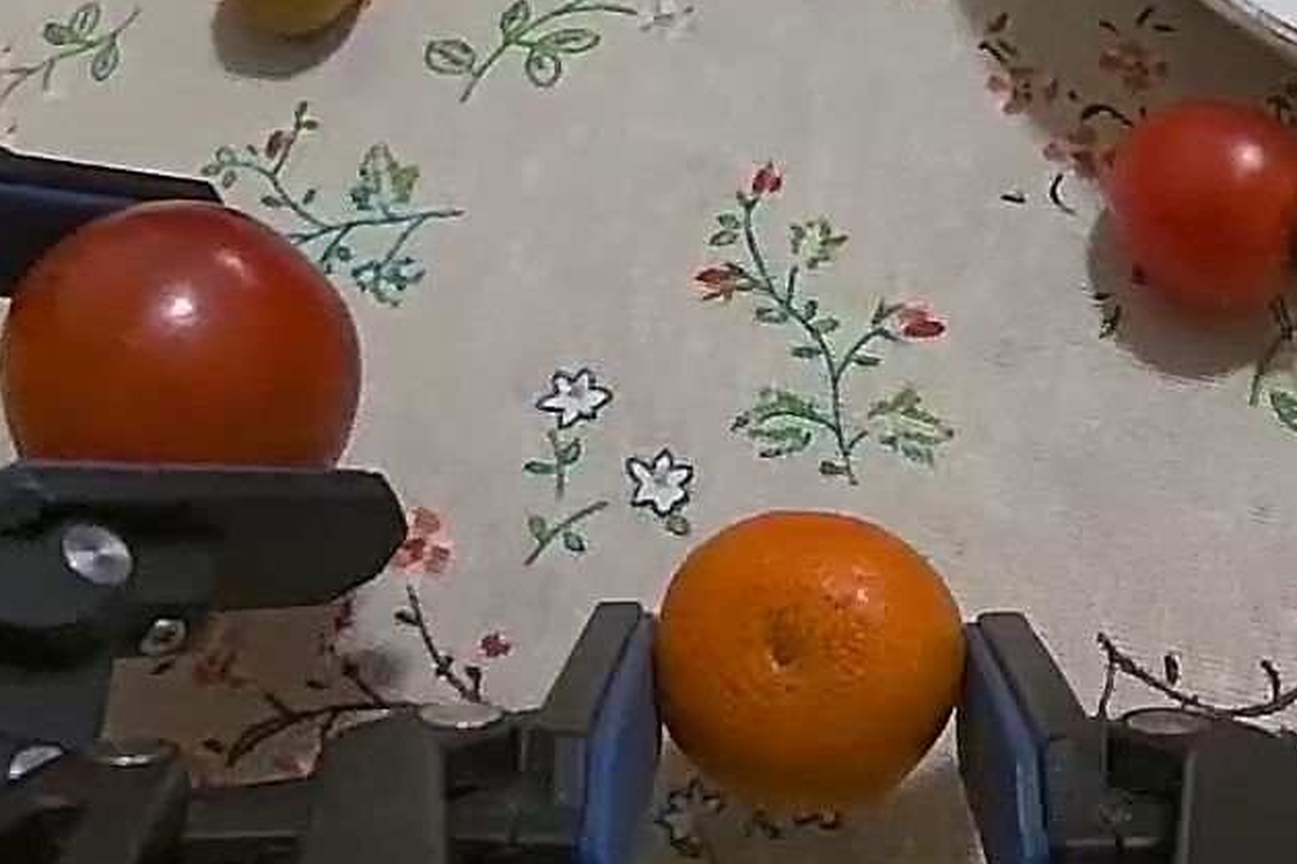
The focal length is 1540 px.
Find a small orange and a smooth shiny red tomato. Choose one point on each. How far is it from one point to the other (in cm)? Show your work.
Small orange: pixel (813, 648), depth ≈ 13.5 cm
Smooth shiny red tomato: pixel (172, 333), depth ≈ 15.5 cm
Offset across the image ≈ 7.3 cm
Depth offset = 15.5 - 13.5 = 2.0 cm
Total distance = sqrt(offset across the image^2 + depth offset^2) = sqrt(7.3^2 + 2.0^2) = 7.6 cm
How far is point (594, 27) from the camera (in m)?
0.253
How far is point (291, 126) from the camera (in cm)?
24.5
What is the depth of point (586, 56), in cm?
24.9
